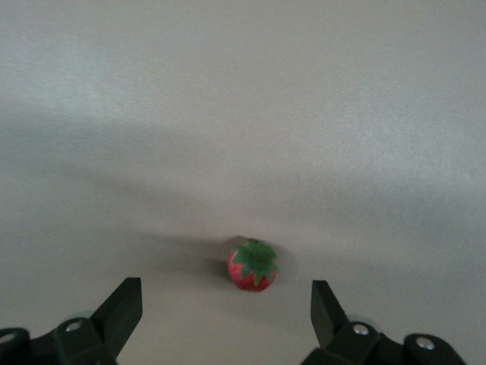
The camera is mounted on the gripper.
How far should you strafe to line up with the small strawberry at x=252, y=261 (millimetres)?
Right: 15 millimetres
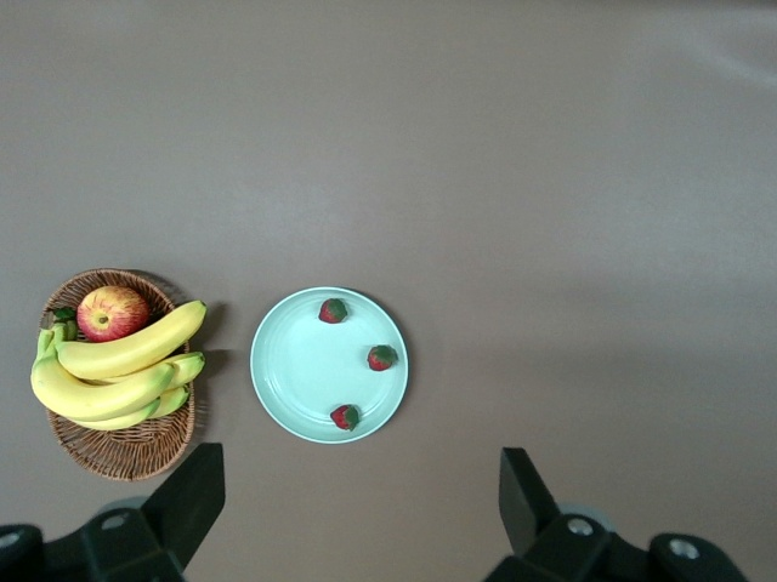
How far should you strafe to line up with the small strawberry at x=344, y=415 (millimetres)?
Left: 50 millimetres
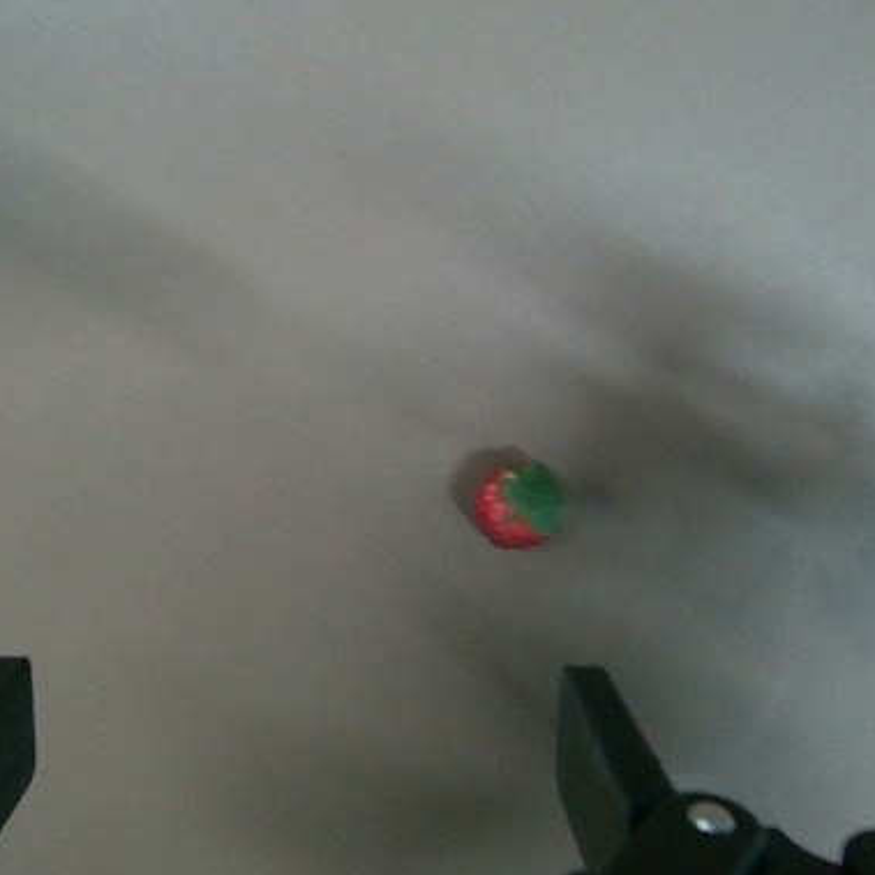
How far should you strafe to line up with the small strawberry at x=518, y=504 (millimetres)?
Right: 69 millimetres
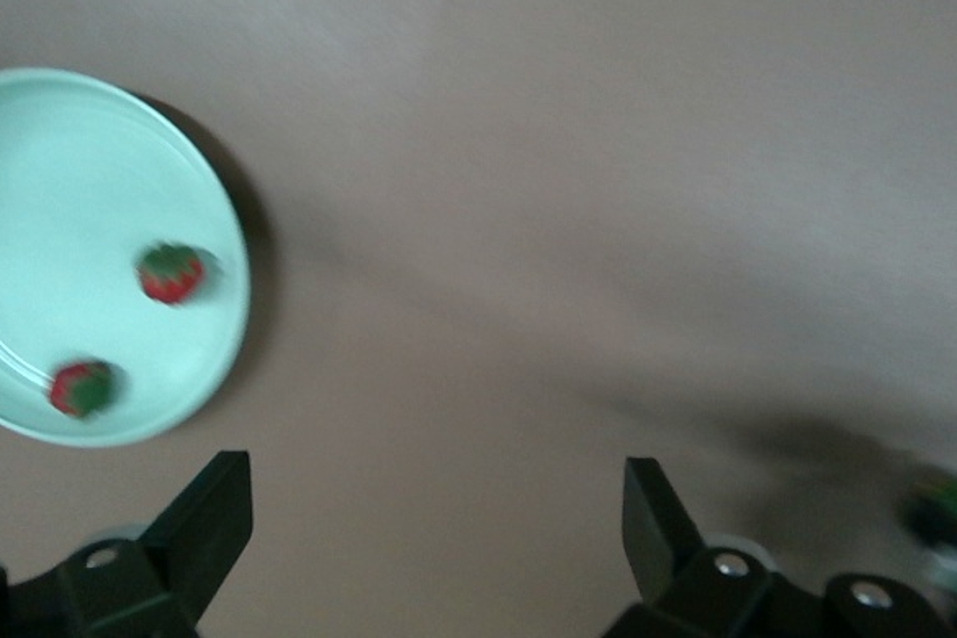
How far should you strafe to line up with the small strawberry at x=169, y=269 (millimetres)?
Left: 146 millimetres
